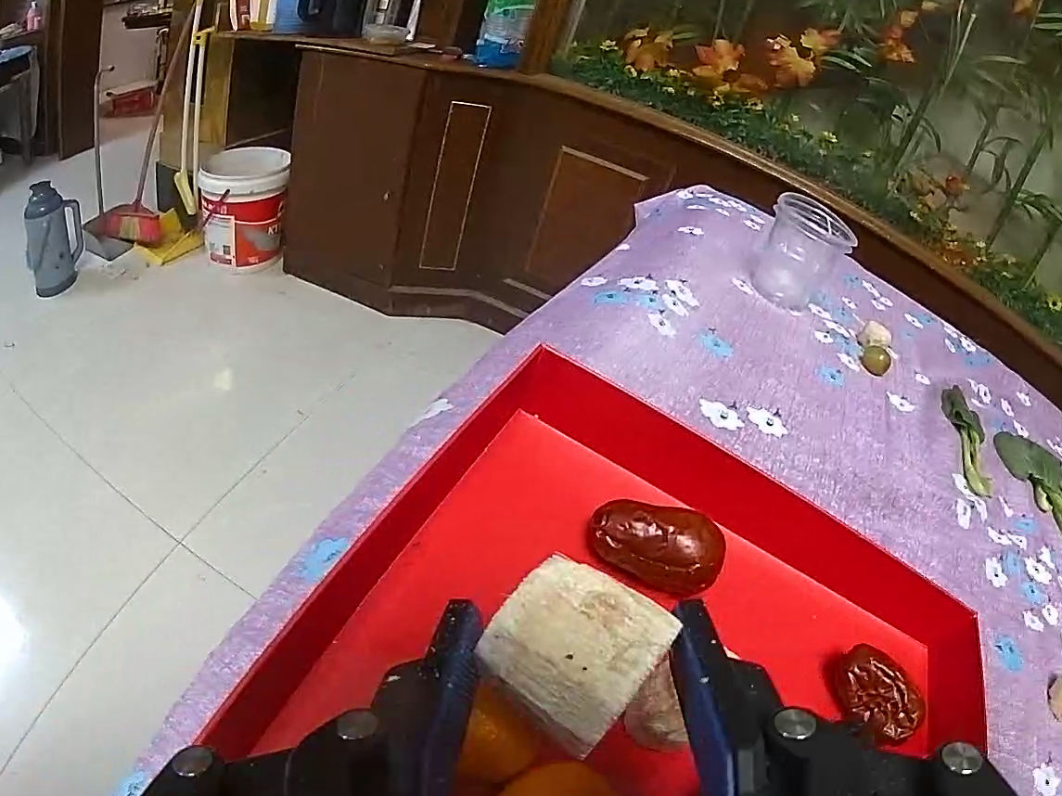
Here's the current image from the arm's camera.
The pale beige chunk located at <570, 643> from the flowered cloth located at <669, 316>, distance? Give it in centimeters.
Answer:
29.1 centimeters
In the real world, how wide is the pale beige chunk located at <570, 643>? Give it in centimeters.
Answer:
2.9 centimeters
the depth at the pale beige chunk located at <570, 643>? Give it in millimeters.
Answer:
98 millimeters
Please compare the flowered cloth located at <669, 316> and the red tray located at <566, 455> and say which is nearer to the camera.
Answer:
the red tray
